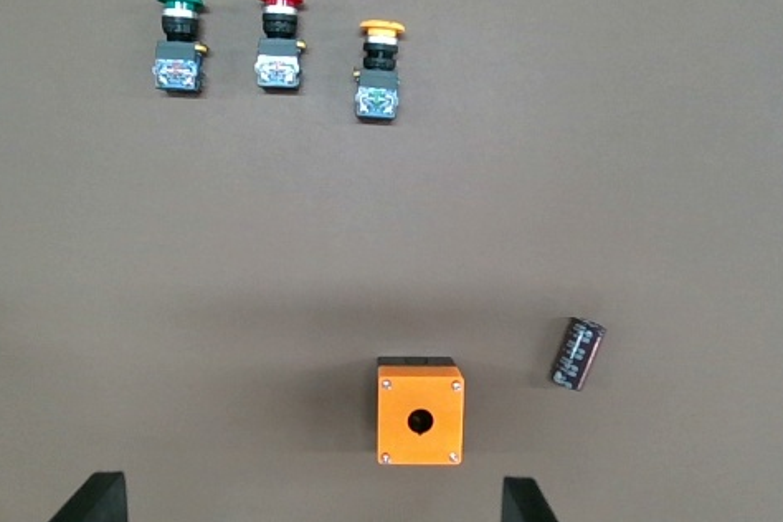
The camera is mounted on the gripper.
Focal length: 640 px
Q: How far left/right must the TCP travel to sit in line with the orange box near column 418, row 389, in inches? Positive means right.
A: +2.4
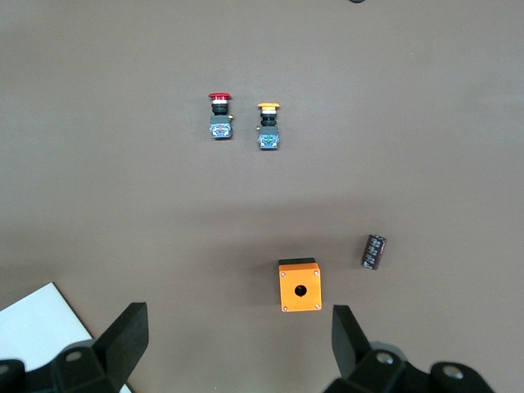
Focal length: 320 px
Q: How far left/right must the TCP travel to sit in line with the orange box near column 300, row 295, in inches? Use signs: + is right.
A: +3.2
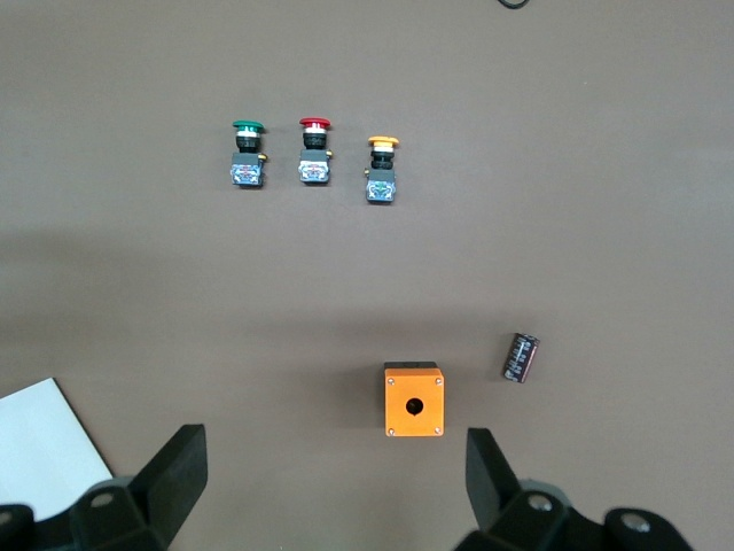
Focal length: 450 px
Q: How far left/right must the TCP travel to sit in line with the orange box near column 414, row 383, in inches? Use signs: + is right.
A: +2.7
